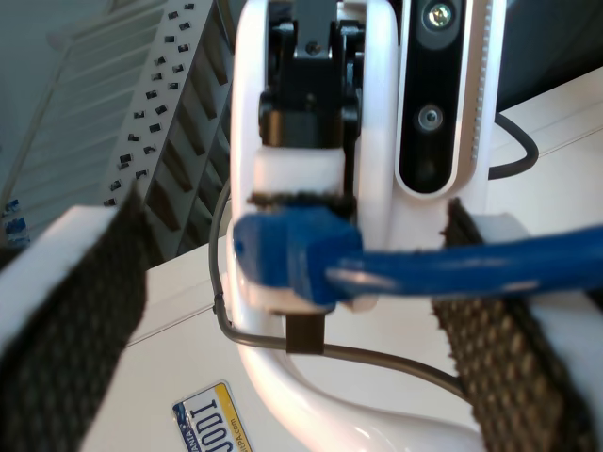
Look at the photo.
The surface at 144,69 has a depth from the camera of 3.26 m.
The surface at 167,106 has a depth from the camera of 3.16 m.
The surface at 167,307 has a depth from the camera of 1.43 m.
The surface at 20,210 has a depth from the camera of 3.09 m.
